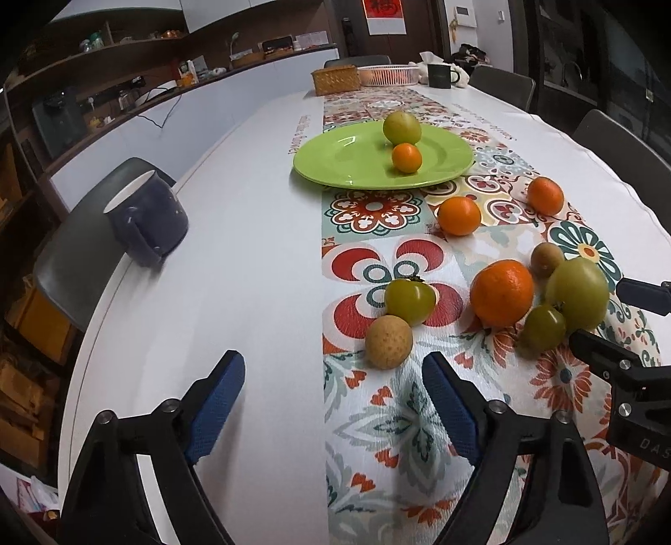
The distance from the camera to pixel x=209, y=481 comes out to 10 centimetres.
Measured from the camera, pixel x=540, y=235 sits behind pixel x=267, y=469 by 6 centimetres.
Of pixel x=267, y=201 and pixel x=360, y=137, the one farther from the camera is pixel x=360, y=137.
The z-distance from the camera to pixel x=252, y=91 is 144 centimetres.
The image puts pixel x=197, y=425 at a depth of 6 centimetres.
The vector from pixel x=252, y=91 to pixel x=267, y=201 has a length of 185 centimetres.
